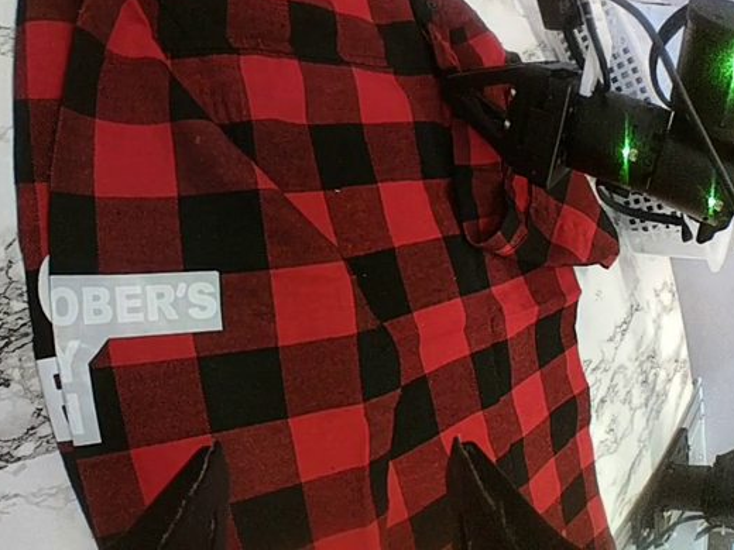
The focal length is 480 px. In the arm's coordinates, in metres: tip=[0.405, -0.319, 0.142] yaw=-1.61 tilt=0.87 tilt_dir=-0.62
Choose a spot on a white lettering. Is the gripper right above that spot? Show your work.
White lettering: pixel (129, 296)
Spot straight below the gripper: (189, 405)
Error right in the picture ≈ -0.028 m
Error up in the picture ≈ 0.046 m
Picture right, in the arm's axes = (cos(yaw), sin(yaw)) = (cos(-1.61), sin(-1.61)) = (-0.039, -0.999)
Picture up, in the arm's axes = (-sin(yaw), cos(yaw)) = (0.999, -0.039)
Move = error right * picture right + error up * picture up = -0.028 * (-0.039, -0.999) + 0.046 * (0.999, -0.039) = (0.047, 0.026) m
Target = tip + move = (0.405, -0.319) + (0.047, 0.026) = (0.452, -0.293) m
Length of the move = sqrt(0.047^2 + 0.026^2) = 0.054 m
Lined up (within 0.02 m)? 0.054 >= 0.02, so no
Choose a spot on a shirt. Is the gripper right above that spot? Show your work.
Shirt: pixel (232, 116)
Spot straight below the gripper: (189, 405)
Error right in the picture ≈ 0.015 m
Error up in the picture ≈ 0.141 m
Picture right, in the arm's axes = (cos(yaw), sin(yaw)) = (cos(-1.61), sin(-1.61)) = (-0.039, -0.999)
Picture up, in the arm's axes = (-sin(yaw), cos(yaw)) = (0.999, -0.039)
Move = error right * picture right + error up * picture up = 0.015 * (-0.039, -0.999) + 0.141 * (0.999, -0.039) = (0.140, -0.020) m
Target = tip + move = (0.405, -0.319) + (0.140, -0.020) = (0.545, -0.339) m
Length of the move = sqrt(0.140^2 + (-0.020)^2) = 0.141 m
Lined up (within 0.02 m)? 0.141 >= 0.02, so no
